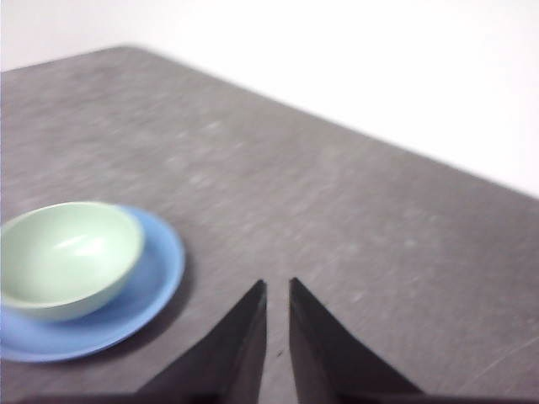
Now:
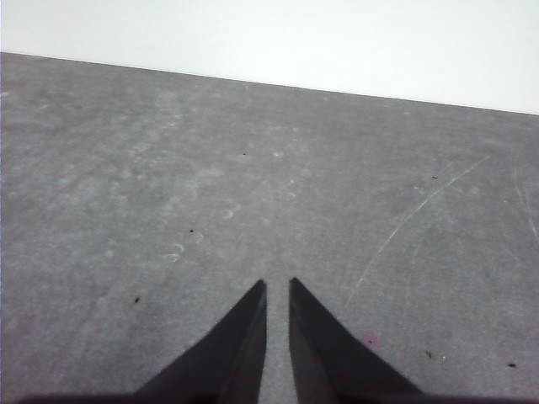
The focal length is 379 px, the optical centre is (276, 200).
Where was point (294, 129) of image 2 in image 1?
[432, 216]
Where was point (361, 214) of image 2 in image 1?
[469, 333]
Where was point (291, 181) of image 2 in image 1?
[415, 277]
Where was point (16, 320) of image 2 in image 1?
hidden
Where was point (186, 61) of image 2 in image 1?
[353, 118]
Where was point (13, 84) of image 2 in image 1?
[218, 116]
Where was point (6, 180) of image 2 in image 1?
[209, 215]
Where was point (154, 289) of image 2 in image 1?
hidden
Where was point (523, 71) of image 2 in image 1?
out of view
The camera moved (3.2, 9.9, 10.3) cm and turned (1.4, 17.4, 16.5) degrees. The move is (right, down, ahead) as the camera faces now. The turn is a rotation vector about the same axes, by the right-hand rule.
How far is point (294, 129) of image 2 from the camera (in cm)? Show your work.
Match in image 1: (432, 216)
Lens distortion: small
Corrected for the turn = (432, 216) rotated by (-1.4, -17.4, -16.5) degrees = (310, 198)
Disparity in y = 198 - 129 = 69 px
Pixels from centre = 198 - 200 = -2 px
Depth = (focal length · move down - pixels from centre · move ahead) / disparity = (379 · 9.9 - (-2) · 10.3) / 69 = (3752.1 - (-20.6)) / 69 = 3772.7 / 69 = 54.7 cm
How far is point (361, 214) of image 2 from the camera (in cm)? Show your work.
Match in image 1: (469, 333)
Lens distortion: small
Corrected for the turn = (469, 333) rotated by (-1.4, -17.4, -16.5) degrees = (369, 289)
Disparity in y = 289 - 214 = 75 px
Pixels from centre = 289 - 200 = 89 px
Depth = (focal length · move down - pixels from centre · move ahead) / disparity = (379 · 9.9 - 89 · 10.3) / 75 = (3752.1 - 916.7) / 75 = 2835.4 / 75 = 37.8 cm
